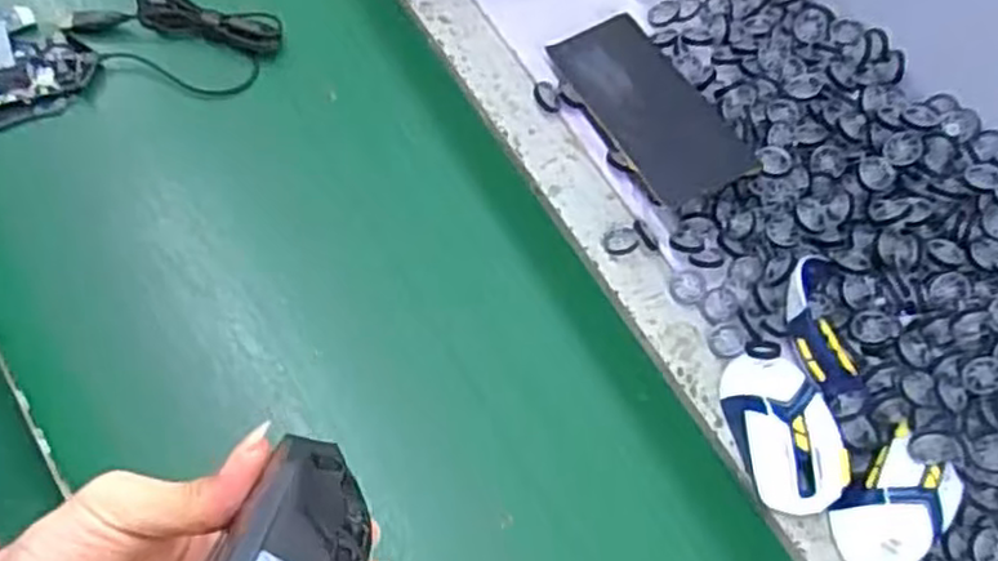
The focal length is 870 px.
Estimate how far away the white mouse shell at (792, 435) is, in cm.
60.4
